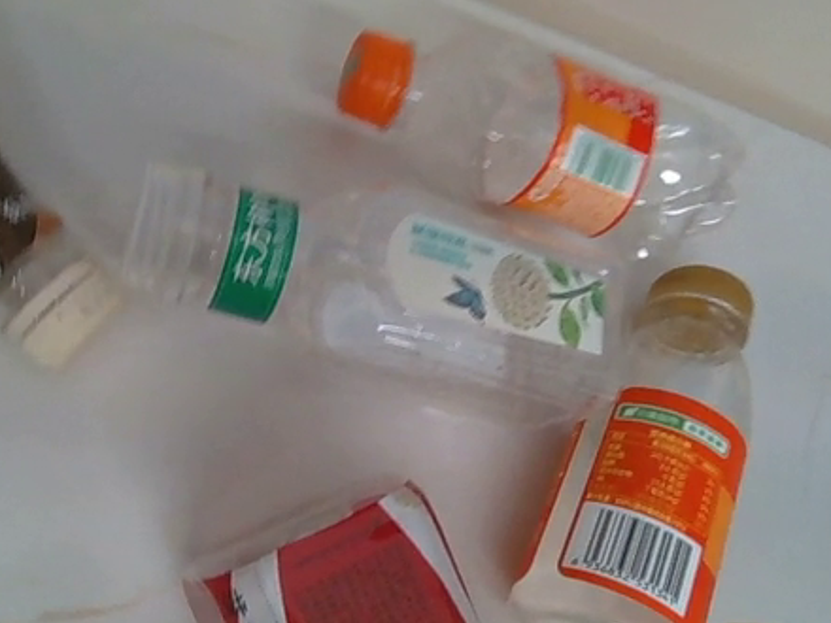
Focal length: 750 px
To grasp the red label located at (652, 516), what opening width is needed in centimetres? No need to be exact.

~5 centimeters.

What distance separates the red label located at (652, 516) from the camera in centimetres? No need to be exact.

~23 centimeters.

